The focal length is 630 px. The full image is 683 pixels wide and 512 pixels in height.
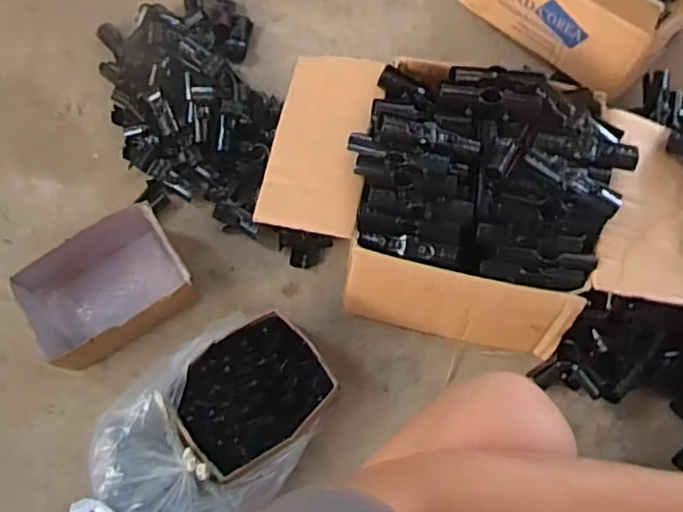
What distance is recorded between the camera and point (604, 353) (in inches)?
34.25

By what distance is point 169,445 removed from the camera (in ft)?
2.525

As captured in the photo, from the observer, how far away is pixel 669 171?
87.8 cm

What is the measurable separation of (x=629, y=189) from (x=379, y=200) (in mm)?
332

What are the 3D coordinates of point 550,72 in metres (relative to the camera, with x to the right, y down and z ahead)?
(0.340, -0.299, 1.019)

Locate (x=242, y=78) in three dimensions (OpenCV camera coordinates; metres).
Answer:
(-0.165, -0.297, 1.043)

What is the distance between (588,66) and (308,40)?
18.05 inches

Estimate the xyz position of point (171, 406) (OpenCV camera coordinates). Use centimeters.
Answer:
(-21.1, 18.7, 77.8)

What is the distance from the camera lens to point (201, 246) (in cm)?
92.5

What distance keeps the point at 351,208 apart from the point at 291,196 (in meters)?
0.081

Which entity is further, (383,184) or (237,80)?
(237,80)

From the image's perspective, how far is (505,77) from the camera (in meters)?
0.866

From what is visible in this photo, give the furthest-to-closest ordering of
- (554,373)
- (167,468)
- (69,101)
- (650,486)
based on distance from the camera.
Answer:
(69,101) → (554,373) → (167,468) → (650,486)

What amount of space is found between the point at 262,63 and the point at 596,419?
30.07 inches

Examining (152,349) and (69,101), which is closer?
(152,349)

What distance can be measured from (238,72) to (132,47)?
170mm

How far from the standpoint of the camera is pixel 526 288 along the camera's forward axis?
0.809m

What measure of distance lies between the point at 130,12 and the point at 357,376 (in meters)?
0.708

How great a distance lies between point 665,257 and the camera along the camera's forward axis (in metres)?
0.826

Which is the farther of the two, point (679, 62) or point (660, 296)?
point (679, 62)

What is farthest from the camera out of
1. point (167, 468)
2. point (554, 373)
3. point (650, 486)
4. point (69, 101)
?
point (69, 101)

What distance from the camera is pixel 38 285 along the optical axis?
87.3 centimetres

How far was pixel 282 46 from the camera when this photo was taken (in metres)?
1.070
